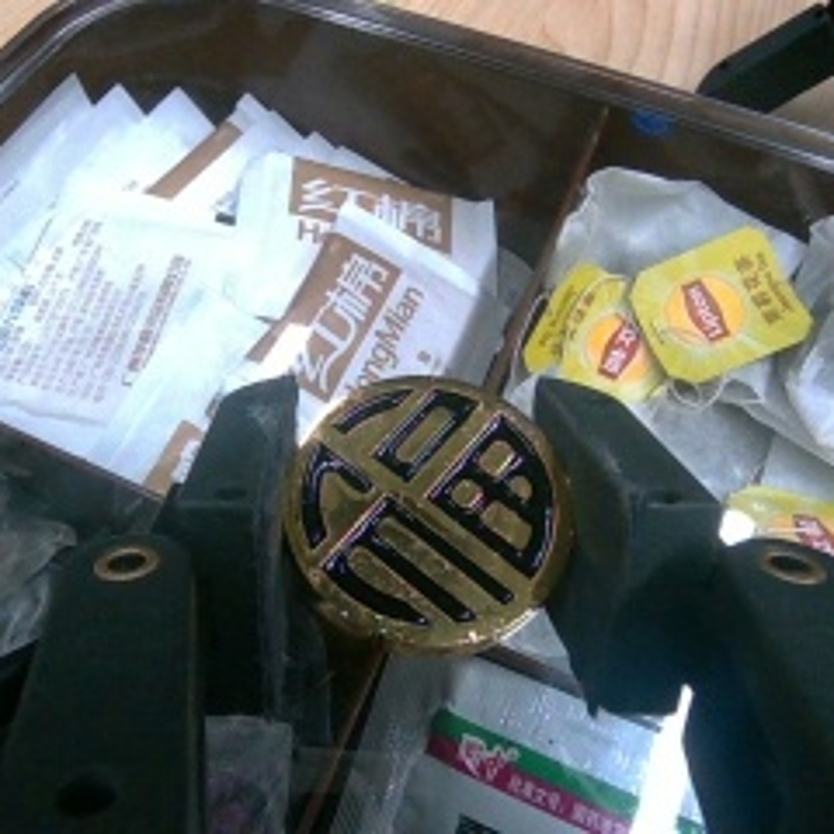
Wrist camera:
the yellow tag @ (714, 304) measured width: 32 mm
